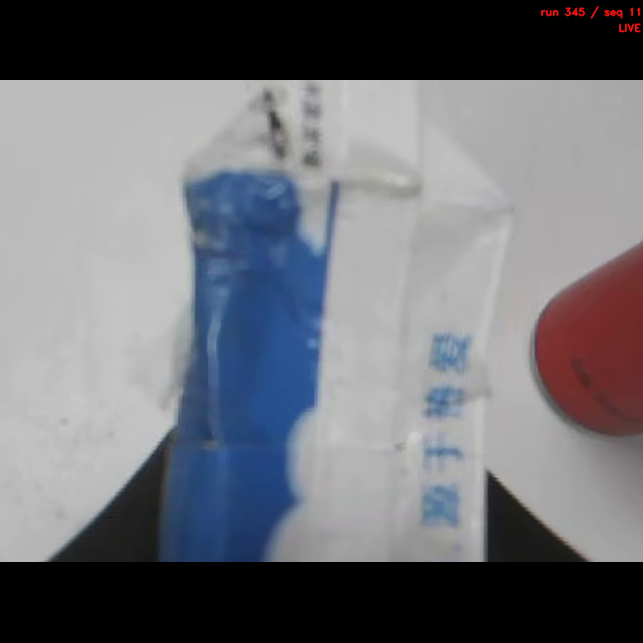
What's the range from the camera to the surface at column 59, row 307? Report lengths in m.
0.240 m.
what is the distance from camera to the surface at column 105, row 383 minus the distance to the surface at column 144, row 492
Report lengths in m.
0.138 m.
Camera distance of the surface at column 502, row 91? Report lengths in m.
0.301 m.
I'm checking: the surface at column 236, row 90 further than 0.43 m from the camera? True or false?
False.
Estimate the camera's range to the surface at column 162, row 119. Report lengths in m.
0.264 m.
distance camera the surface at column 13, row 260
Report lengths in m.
0.244 m.
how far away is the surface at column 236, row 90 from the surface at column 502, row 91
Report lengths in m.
0.105 m.
